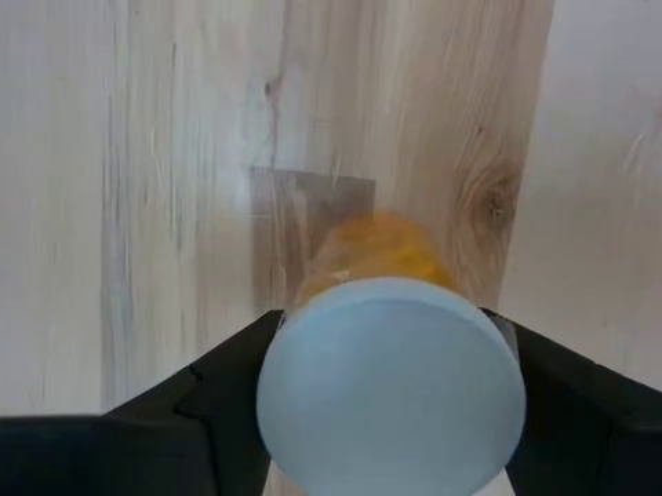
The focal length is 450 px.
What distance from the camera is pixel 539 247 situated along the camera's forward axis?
137 mm

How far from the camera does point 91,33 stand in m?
0.136

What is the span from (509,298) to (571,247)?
0.080 feet

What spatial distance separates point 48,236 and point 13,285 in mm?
23

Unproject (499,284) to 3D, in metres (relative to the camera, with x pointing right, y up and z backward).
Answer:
(0.053, -0.012, -0.140)

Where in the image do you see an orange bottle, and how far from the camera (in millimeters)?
(389, 397), 72 millimeters

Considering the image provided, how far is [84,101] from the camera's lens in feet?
0.459

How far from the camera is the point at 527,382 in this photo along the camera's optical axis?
77 mm

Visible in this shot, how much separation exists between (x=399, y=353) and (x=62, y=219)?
128 mm

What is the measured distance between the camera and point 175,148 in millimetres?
140

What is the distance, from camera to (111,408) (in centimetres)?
15.7

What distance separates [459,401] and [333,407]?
0.021m

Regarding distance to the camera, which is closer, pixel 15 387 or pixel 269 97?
pixel 269 97

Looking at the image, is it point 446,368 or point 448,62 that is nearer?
point 446,368

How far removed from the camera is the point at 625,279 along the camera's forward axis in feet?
0.448

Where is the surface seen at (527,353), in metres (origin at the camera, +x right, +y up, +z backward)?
(0.035, -0.019, -0.078)

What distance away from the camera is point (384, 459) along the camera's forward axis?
0.074 meters
